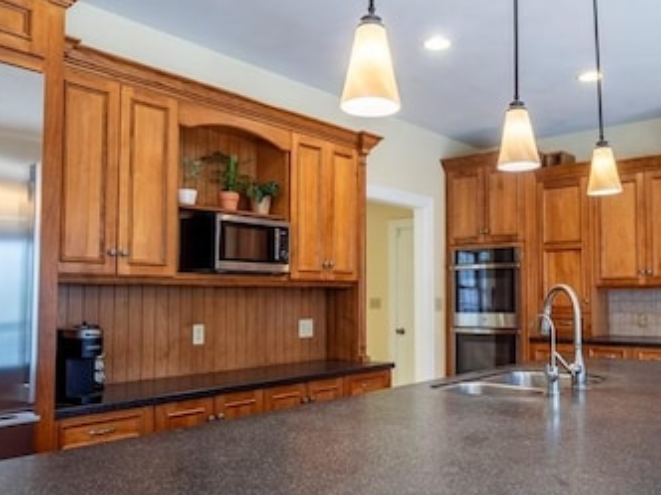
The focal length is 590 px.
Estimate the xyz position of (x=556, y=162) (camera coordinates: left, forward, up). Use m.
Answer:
(-1.91, 4.87, 0.71)

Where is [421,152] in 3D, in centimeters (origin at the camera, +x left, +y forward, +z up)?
(-79, 508, 79)

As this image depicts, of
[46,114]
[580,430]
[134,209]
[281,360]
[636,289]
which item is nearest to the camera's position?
[580,430]

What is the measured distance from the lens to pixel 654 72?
3.73 metres

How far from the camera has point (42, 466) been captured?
1240 millimetres

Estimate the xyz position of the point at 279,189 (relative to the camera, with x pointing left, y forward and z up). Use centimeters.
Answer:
(28, 361, 32)

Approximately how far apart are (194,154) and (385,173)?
1.70m

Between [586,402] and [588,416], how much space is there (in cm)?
24

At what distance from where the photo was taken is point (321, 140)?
3.81 m

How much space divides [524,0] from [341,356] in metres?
2.40

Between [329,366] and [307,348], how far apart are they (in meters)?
0.40

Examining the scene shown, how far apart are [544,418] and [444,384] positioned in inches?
27.2

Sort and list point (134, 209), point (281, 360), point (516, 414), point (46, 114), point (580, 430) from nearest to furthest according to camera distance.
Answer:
point (580, 430), point (516, 414), point (46, 114), point (134, 209), point (281, 360)

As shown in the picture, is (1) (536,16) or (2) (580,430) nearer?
(2) (580,430)

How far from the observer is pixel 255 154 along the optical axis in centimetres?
378

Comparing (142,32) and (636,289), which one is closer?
(142,32)

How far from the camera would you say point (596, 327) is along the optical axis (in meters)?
4.58

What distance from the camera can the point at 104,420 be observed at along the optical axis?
2483 mm

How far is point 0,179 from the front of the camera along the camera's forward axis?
2.25 metres

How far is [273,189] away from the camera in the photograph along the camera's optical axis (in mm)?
3601

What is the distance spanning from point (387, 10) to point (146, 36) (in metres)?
1.30

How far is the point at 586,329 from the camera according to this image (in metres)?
4.56

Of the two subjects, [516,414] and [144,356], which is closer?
[516,414]
